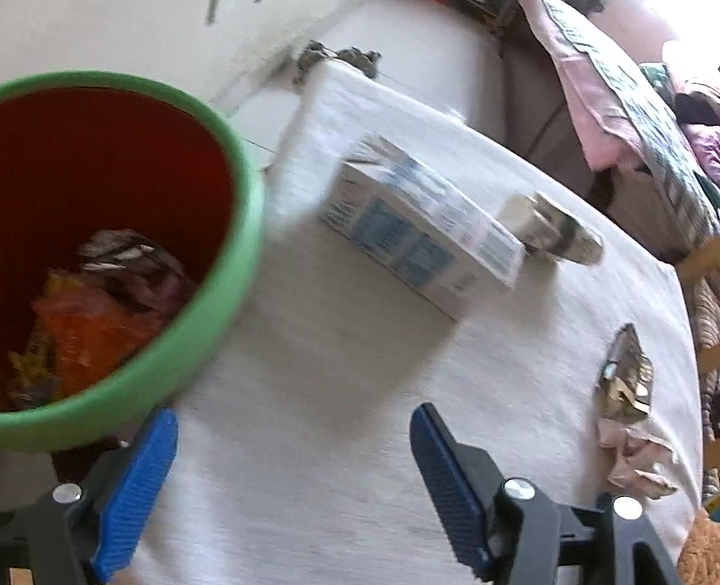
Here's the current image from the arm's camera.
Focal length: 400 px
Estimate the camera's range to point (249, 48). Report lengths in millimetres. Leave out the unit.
781
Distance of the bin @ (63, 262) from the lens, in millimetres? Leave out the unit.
288
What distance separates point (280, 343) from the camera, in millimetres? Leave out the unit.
195
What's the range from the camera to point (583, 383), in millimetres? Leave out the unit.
272
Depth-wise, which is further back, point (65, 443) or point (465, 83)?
point (465, 83)
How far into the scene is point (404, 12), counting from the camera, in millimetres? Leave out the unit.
1625
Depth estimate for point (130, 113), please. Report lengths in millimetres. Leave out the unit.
226
